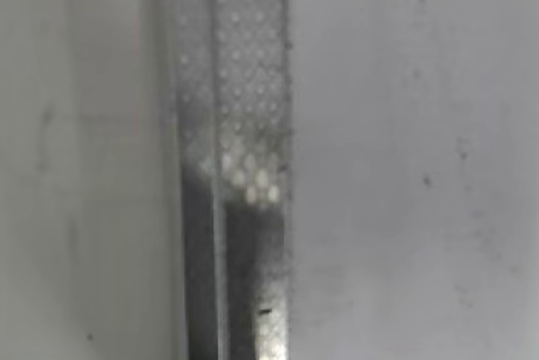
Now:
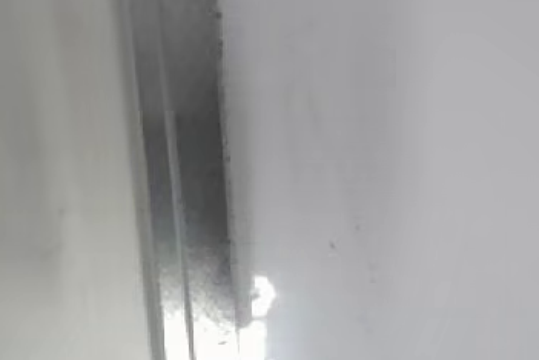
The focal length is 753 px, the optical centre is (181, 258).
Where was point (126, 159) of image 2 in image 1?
[146, 51]
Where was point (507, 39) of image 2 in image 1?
out of view
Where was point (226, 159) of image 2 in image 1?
[297, 58]
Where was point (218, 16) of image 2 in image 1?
out of view
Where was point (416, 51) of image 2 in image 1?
out of view
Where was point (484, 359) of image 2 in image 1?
out of view
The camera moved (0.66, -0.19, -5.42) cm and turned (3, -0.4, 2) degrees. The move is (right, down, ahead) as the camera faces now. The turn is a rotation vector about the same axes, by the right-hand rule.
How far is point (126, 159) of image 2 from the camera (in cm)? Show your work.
In image 1: (146, 51)
Lens distortion: small
Corrected for the turn = (146, 51) rotated by (-3, 0.4, -2) degrees = (145, 94)
Disparity in y = 94 - 159 = -65 px
Pixels from centre = 94 - 258 = -164 px
Depth = (focal length × move down - pixels from centre × move ahead) / disparity = (753 × (-0.19) - (-164) × (-5.42)) / (-65) = (-143.07 - 888.88) / (-65) = -1031.95 / (-65) = 15.9 cm
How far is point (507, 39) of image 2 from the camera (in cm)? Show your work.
In image 1: out of view, so can't triangulate
Estimated depth ≈ 16.2 cm
